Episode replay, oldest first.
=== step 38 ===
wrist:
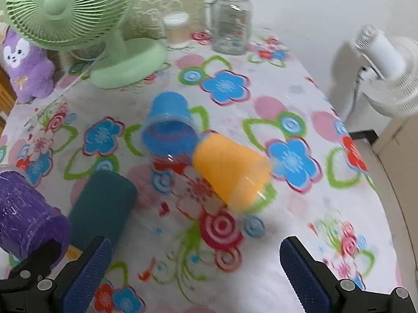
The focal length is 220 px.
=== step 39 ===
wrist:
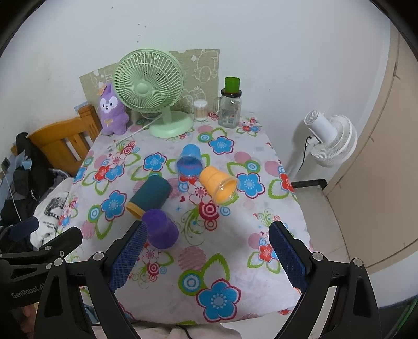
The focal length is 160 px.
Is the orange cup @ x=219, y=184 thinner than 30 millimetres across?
No.
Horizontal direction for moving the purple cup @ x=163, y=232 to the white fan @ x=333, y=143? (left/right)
right
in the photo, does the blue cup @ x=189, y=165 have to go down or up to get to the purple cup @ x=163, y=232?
down
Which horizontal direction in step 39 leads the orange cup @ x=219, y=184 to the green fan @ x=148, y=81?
left
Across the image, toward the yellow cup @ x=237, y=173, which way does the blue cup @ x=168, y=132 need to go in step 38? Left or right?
right
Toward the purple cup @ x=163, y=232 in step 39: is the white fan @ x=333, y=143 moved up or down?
down
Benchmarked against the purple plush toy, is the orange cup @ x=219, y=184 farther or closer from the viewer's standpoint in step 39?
closer
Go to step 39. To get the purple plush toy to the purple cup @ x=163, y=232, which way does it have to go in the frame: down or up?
down
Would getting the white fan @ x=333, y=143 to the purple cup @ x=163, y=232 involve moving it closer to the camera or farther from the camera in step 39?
closer
